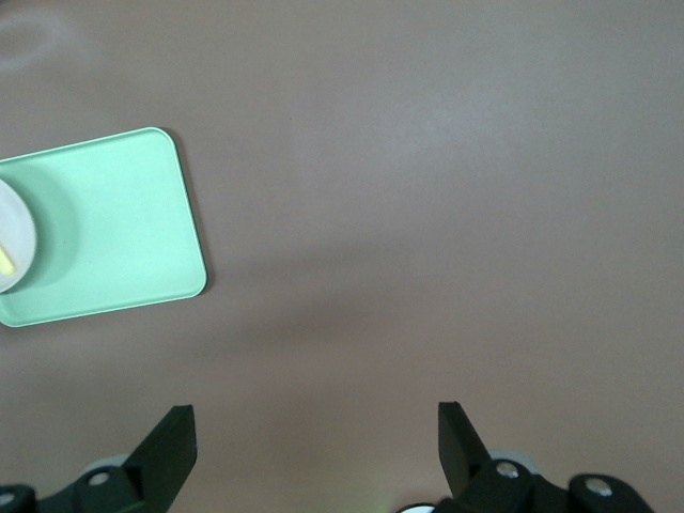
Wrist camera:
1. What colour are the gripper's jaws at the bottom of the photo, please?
They are black.
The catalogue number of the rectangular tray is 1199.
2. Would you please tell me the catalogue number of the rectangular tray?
It is 1199.
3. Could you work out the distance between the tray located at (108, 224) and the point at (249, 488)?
50.9 cm
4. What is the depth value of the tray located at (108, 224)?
65.0 cm
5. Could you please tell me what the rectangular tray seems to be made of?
It seems to be plastic.
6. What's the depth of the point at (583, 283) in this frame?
60.7 cm
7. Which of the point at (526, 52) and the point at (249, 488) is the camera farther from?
The point at (249, 488)
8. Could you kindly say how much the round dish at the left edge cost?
Sorry, the photo can't show its price.
